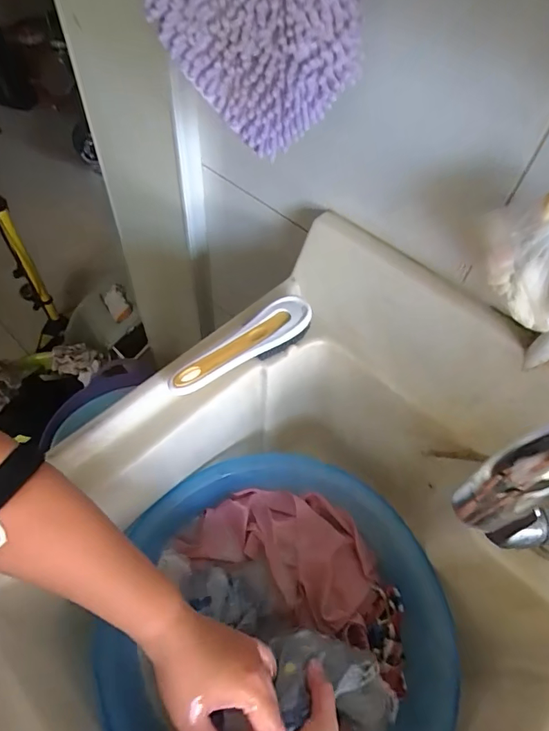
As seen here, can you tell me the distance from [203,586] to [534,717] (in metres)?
0.324

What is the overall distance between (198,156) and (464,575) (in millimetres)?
670

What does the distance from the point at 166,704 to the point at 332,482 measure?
11.93 inches

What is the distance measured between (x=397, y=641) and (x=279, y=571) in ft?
0.491

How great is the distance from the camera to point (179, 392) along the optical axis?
47.3cm

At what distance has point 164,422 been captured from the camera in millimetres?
470

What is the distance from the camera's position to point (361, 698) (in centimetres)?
38.8

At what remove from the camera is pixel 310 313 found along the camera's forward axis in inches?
21.01

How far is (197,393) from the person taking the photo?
47.8 centimetres

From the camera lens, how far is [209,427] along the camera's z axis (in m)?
0.521

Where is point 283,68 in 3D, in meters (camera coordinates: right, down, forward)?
(0.006, -0.252, 0.395)

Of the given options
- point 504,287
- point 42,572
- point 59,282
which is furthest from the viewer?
point 59,282

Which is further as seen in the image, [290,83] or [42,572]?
[290,83]

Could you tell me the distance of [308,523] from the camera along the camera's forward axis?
561mm

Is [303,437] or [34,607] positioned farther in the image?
[303,437]

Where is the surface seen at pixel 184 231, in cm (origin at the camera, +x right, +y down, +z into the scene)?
(-17.0, -24.7, 83.1)

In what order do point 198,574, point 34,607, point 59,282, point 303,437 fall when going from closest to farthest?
point 34,607, point 198,574, point 303,437, point 59,282

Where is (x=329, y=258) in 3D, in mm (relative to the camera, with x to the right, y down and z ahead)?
(65, -131, 562)

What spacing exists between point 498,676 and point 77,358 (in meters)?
1.158

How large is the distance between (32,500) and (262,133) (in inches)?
14.86

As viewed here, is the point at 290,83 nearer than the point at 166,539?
Yes

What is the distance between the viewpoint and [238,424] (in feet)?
1.852

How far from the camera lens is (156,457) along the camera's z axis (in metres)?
0.482
